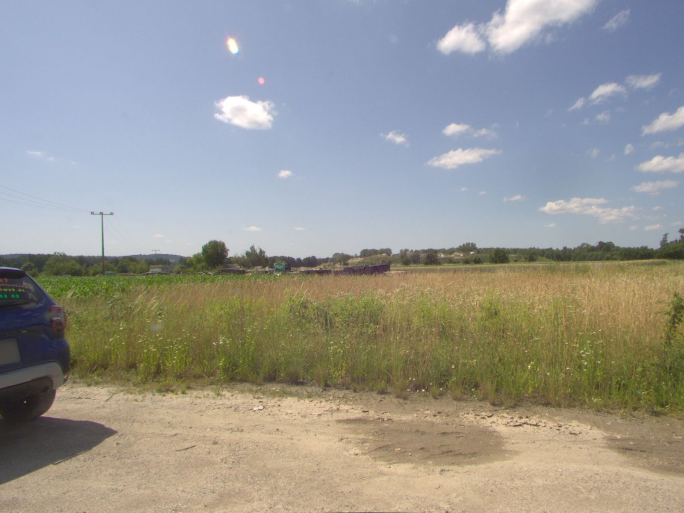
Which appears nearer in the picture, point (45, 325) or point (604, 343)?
point (45, 325)

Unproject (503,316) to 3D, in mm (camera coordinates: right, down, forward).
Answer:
(2304, 821, 5838)

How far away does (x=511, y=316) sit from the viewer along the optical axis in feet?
18.4

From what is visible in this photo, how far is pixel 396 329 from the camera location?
21.4ft

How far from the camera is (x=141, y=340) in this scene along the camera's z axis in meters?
6.57

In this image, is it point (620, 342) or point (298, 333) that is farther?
point (298, 333)

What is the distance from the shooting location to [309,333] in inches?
275

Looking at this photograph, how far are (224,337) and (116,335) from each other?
2.78 meters

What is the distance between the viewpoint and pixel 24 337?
13.0 ft

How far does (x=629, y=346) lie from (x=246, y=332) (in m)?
5.31

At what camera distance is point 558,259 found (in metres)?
28.2

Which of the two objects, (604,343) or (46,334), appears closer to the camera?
(46,334)

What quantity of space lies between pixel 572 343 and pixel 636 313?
102 cm

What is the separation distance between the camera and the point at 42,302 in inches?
164

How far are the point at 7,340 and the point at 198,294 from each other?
9060mm

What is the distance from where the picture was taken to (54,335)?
169 inches

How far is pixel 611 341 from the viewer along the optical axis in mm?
5282

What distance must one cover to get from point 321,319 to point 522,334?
9.94ft

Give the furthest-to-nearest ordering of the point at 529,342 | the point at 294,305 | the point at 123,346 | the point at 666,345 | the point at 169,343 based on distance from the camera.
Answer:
1. the point at 294,305
2. the point at 169,343
3. the point at 123,346
4. the point at 529,342
5. the point at 666,345

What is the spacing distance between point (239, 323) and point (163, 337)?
1172 millimetres

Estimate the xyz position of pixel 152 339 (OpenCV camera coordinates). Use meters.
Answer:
(-3.11, 1.33, 7.12)

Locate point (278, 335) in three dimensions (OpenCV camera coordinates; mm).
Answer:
(-1081, 1328, 7333)

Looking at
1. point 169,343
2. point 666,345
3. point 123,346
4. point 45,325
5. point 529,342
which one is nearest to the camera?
point 45,325
